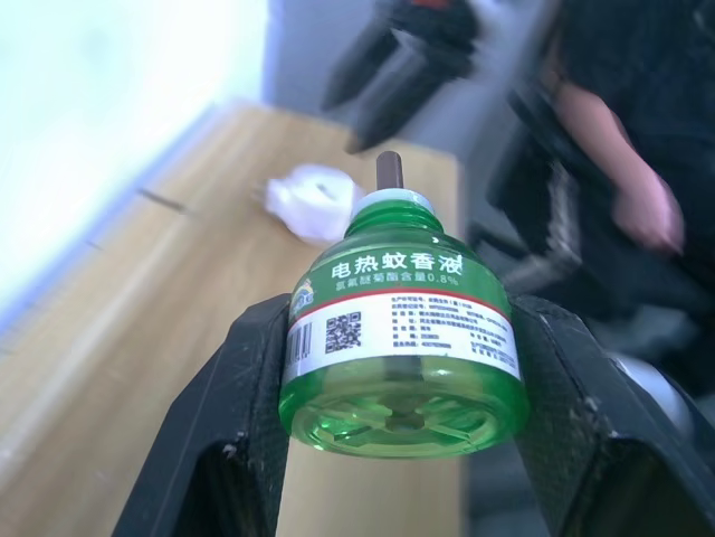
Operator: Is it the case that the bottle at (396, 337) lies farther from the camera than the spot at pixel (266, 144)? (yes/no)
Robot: no
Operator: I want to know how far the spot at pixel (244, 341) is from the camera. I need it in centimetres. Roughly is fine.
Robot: Looks like 7 centimetres.
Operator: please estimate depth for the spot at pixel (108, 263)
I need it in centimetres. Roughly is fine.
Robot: 33 centimetres from the camera.
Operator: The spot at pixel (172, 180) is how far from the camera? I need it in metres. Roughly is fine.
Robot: The camera is 0.41 metres from the spot at pixel (172, 180).
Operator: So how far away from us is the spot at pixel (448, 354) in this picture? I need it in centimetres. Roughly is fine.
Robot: Close to 6 centimetres.
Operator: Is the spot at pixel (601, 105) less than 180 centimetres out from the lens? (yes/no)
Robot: yes
